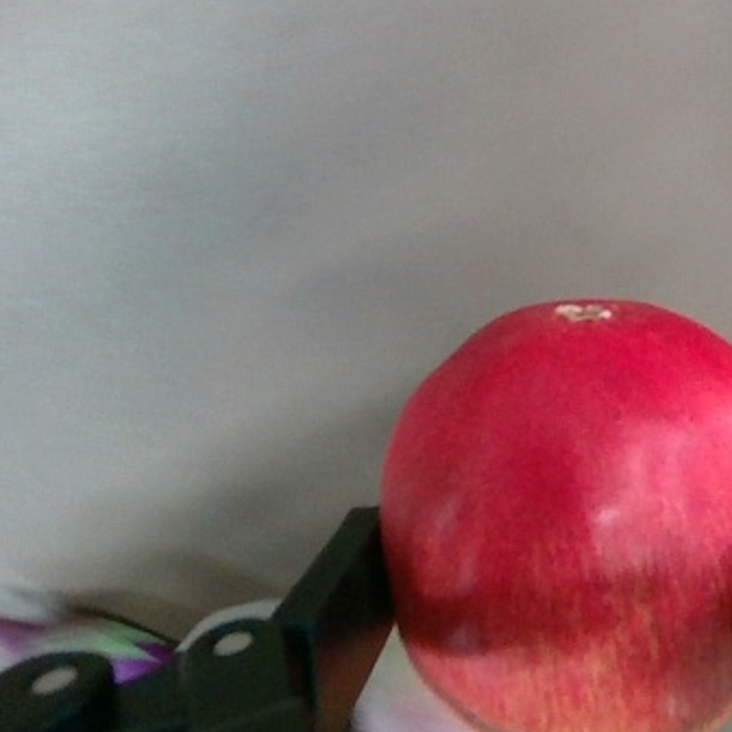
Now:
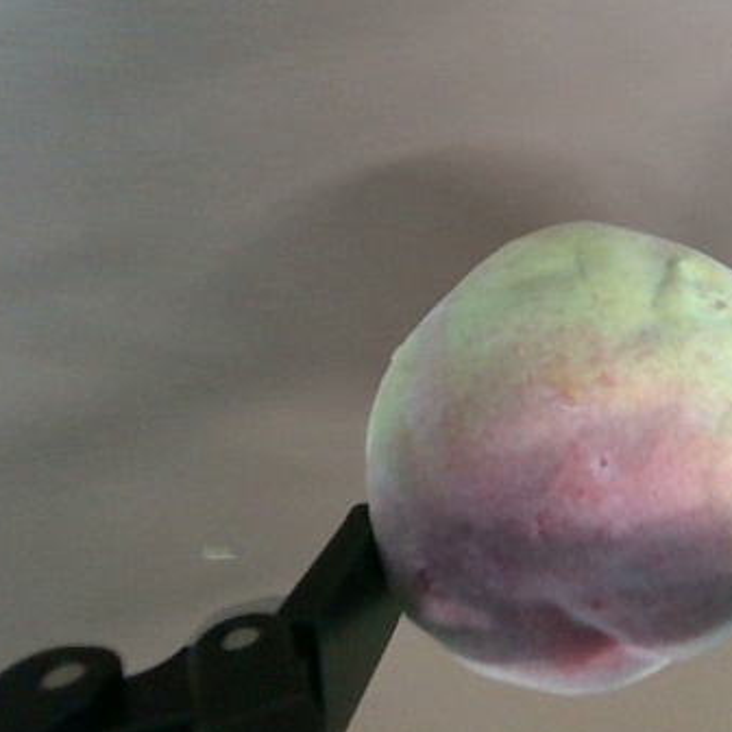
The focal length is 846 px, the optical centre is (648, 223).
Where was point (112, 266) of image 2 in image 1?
out of view
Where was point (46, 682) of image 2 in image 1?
on the gripper
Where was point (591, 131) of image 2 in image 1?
out of view
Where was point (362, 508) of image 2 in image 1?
on the gripper
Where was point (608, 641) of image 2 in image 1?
out of view
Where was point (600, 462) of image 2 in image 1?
out of view
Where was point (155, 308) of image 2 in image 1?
out of view
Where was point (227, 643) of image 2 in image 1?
on the gripper
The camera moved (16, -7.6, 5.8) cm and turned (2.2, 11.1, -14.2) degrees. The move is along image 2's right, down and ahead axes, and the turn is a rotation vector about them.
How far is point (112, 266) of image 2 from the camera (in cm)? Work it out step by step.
In image 1: out of view, so can't triangulate
Estimated depth ~ 23.0 cm
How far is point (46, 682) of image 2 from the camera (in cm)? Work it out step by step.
In image 1: it moves with the camera, so can't triangulate
Estimated depth ~ 9.8 cm
